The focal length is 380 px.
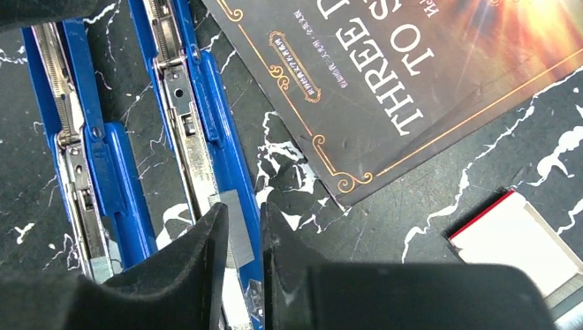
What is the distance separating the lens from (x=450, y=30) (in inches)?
7.11

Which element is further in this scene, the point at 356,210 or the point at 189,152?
the point at 356,210

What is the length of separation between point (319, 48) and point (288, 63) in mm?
16

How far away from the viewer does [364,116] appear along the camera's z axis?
0.186m

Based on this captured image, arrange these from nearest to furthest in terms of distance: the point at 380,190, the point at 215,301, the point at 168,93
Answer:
the point at 215,301 → the point at 168,93 → the point at 380,190

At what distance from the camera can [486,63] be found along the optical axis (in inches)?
7.14

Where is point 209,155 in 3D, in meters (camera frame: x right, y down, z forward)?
(-0.038, -0.004, 0.175)

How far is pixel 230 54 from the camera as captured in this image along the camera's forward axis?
0.645ft

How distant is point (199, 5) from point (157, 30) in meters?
0.031

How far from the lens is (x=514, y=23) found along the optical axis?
0.179 meters

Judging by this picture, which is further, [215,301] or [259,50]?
[259,50]

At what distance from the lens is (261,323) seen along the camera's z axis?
0.597 feet

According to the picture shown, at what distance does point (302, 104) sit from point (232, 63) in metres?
0.044

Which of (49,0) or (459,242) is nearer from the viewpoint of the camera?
(49,0)

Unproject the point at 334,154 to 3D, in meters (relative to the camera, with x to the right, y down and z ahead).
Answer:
(0.020, -0.005, 0.188)

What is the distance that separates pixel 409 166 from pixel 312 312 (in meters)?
0.165

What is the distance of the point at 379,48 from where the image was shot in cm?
18.3

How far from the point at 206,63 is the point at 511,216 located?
0.165 metres

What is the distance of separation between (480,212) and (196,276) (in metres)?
0.163

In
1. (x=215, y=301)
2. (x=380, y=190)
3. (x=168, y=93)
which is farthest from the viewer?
(x=380, y=190)

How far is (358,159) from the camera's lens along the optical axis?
18.8 centimetres

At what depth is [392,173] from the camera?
0.616 ft

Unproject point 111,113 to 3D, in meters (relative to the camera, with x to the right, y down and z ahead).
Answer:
(-0.099, -0.028, 0.204)
